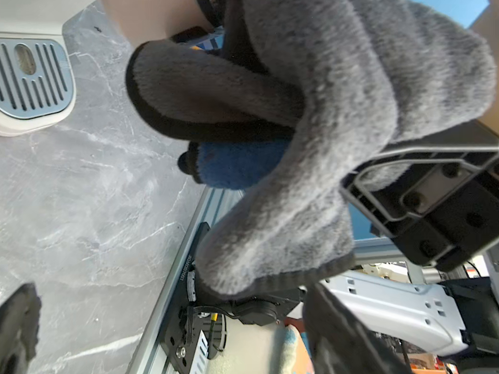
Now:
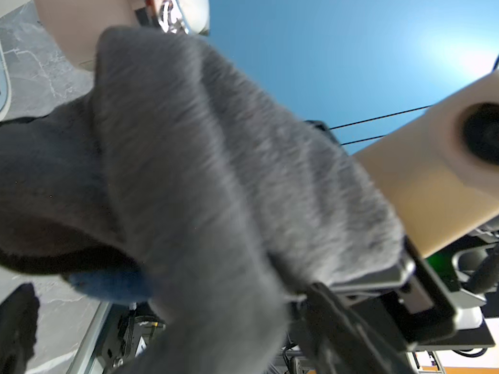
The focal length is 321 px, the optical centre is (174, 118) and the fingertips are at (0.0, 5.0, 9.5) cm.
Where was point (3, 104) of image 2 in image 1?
[70, 100]
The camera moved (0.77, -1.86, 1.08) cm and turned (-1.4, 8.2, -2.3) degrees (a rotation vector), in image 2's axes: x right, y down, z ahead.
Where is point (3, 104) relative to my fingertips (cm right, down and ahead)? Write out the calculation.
Same point in image 1: (70, 100)
Lens distortion: small
Without the rotation = (70, 100) rotated by (1.4, -8.2, 2.3) degrees = (17, 85)
Shift in y = 85 − 104 = -19 px
Pixels from centre = 85 − 118 = -33 px
Depth = (focal length × move down − pixels from centre × move ahead) / shift = (321 × (-1.86) − (-33) × 1.08) / (-19) = (-597.06 − (-35.64)) / (-19) = -561.42 / (-19) = 29.5 cm
Right of the camera = (x − centre x) × depth / focal length = (3 − 174) × 29.5 / 321 = -15.7 cm
Down from the camera = (y − centre y) × depth / focal length = (104 − 118) × 29.5 / 321 = -1.3 cm
From the fingertips = (right, down, depth) − fingertips = (-15.7, -1.3, 29.5) − (0.0, 5.0, 9.5) = (-15.7, -6.3, 20.0) cm
Between the fingers? no
